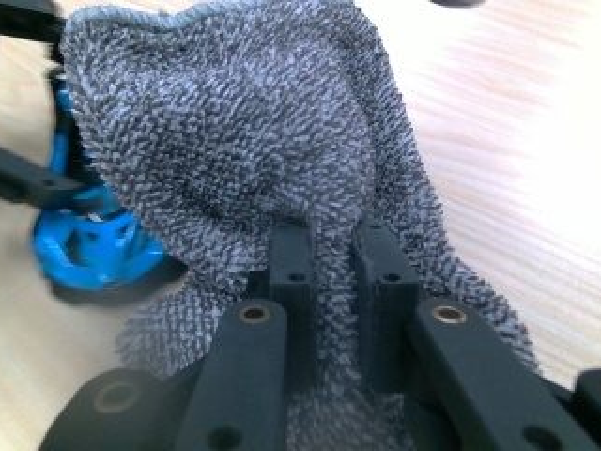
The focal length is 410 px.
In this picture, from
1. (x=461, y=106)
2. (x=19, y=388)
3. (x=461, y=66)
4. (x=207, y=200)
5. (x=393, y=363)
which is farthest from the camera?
(x=461, y=66)

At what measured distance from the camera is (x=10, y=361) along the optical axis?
168mm

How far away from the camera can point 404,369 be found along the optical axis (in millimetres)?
76

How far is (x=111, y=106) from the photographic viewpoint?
90 mm

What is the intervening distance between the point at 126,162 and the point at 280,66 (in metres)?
0.044

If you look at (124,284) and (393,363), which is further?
(124,284)

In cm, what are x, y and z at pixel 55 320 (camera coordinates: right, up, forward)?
(-10.9, -4.2, 17.7)

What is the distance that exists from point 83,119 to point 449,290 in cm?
9.2

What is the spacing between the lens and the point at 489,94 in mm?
247

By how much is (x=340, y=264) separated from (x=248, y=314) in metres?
0.030

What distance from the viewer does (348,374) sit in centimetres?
8.2

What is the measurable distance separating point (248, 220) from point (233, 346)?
4.3cm

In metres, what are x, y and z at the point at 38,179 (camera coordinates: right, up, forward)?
(-0.104, 0.018, 0.159)

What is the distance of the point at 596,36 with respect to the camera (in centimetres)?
27.4

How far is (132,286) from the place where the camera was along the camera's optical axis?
0.184 m

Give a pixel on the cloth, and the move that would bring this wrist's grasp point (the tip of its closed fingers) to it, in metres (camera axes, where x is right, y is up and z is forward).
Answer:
(252, 132), offset (-0.017, 0.028, -0.017)

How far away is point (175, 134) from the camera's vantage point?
9.2 cm

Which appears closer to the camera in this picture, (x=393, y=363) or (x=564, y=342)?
(x=393, y=363)
